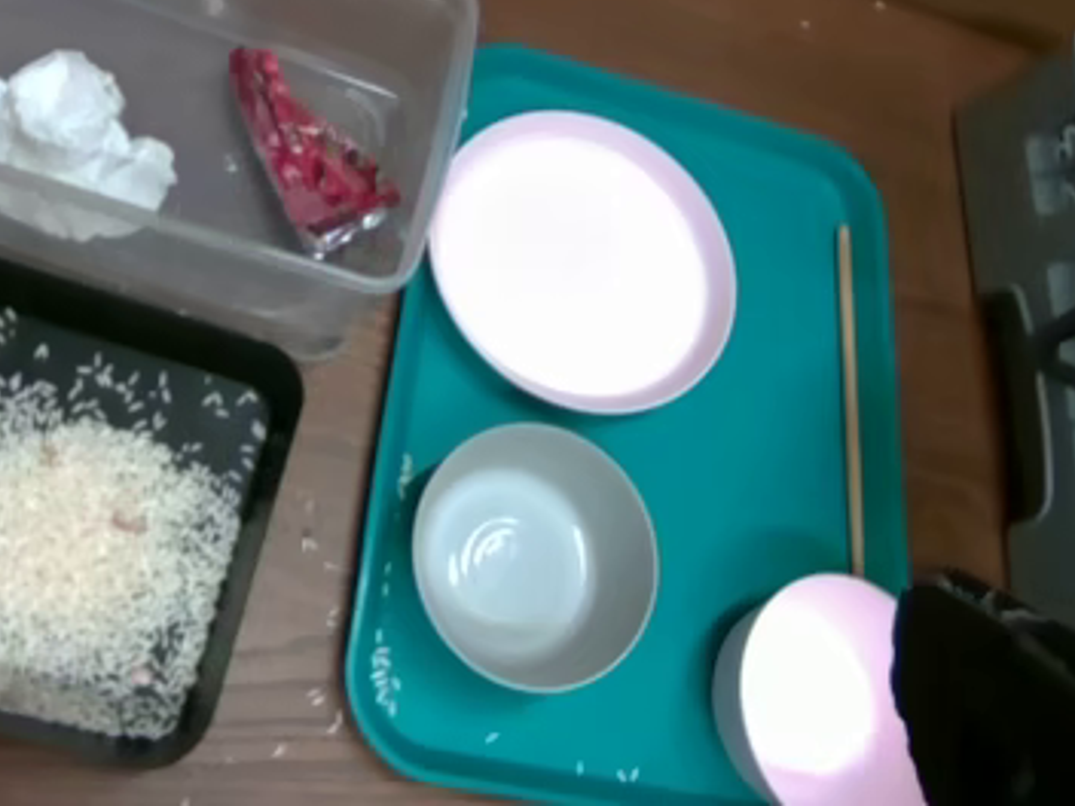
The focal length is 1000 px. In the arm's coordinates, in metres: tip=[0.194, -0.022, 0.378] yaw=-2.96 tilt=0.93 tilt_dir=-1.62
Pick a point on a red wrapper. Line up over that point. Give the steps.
Red wrapper: at (340, 196)
Spot straight below the gripper: (157, 691)
Error right in the picture ≈ 0.062 m
Error up in the picture ≈ 0.237 m
Picture right, in the arm's axes = (cos(yaw), sin(yaw)) = (cos(-2.96), sin(-2.96)) = (-0.984, -0.181)
Picture up, in the arm's axes = (-sin(yaw), cos(yaw)) = (0.181, -0.984)
Move = error right × picture right + error up × picture up = 0.062 × (-0.984, -0.181) + 0.237 × (0.181, -0.984) = (-0.018, -0.244) m
New position = tip + move = (0.194, -0.022) + (-0.018, -0.244) = (0.176, -0.266) m
Length of the move = √((-0.018)² + (-0.244)²) = 0.245 m
Lined up before moving (within 0.02 m)? 0.245 ≥ 0.02, so no
